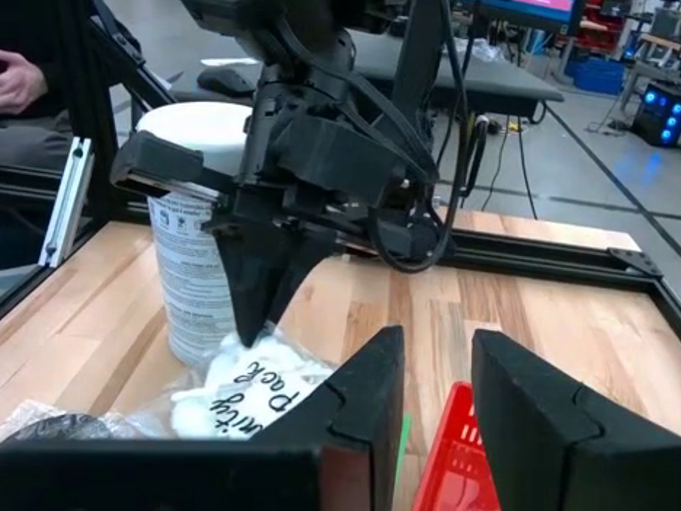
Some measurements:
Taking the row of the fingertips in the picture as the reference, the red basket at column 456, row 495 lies below it.
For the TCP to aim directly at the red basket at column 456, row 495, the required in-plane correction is 3.8 centimetres to the right and 23.9 centimetres down.
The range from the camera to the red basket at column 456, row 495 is 36.1 centimetres.
